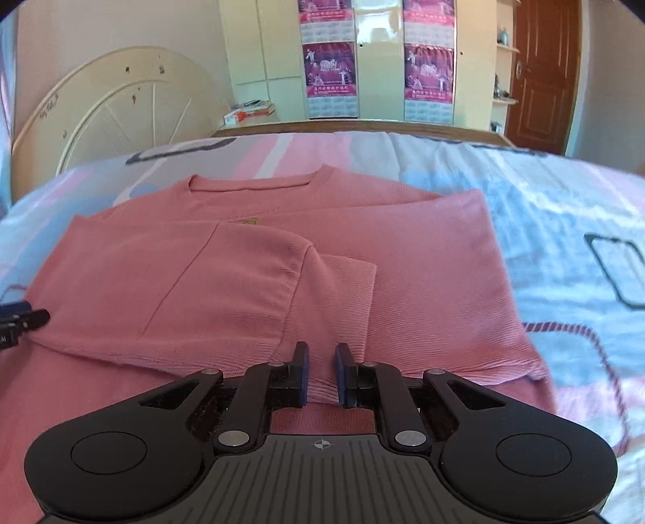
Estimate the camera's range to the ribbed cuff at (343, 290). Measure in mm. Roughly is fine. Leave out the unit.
208
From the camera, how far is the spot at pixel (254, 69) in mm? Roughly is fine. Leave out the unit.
2006
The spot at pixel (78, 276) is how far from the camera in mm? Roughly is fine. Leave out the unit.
264
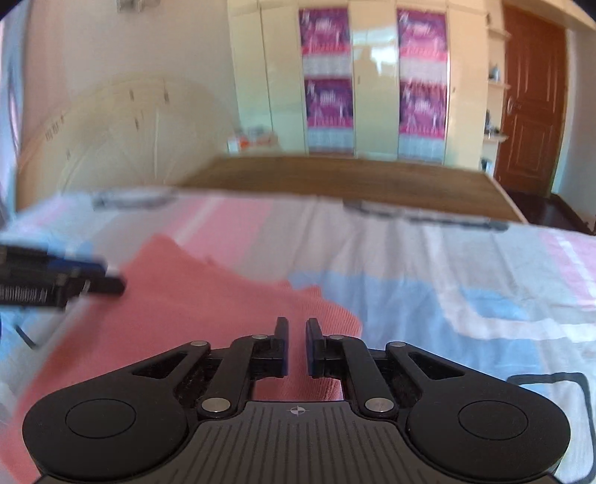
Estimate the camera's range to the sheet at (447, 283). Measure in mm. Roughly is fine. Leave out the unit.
263
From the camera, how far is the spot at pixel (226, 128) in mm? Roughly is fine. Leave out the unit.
2137
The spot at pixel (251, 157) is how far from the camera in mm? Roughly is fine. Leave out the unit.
1976
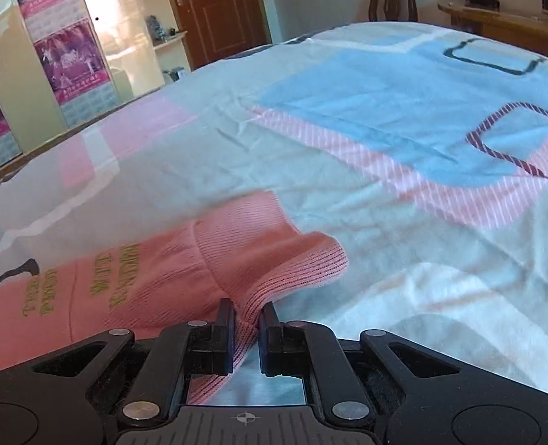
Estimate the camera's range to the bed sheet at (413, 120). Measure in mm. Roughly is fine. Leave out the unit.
273
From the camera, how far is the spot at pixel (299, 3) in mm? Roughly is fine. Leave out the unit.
2672
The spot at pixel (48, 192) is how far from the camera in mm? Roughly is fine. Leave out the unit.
313
